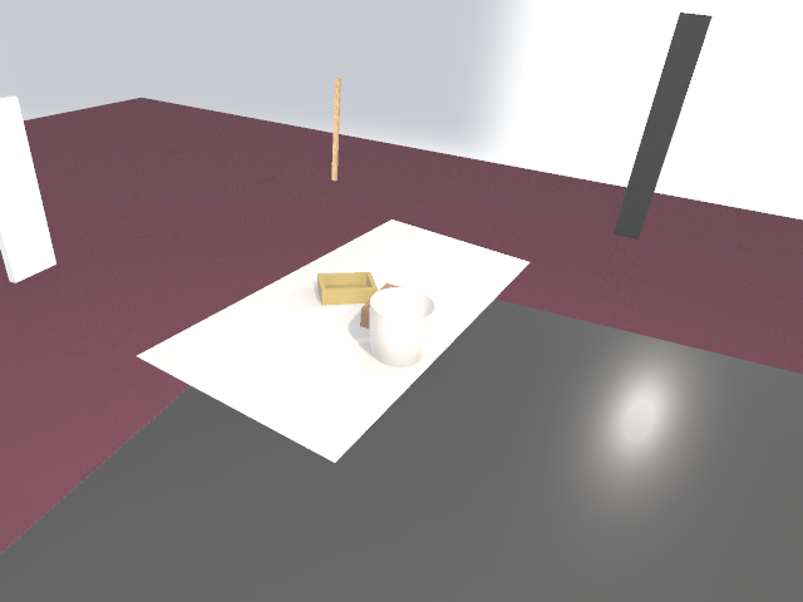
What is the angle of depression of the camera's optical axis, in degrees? 30
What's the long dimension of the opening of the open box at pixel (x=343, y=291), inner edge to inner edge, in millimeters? 80
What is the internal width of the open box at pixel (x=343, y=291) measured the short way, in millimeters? 49
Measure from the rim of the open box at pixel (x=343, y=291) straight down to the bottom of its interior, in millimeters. 20
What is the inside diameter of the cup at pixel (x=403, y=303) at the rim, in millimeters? 92
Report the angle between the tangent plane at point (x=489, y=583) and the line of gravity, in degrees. 90
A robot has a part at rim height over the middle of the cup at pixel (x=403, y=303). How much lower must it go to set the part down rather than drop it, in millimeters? 80
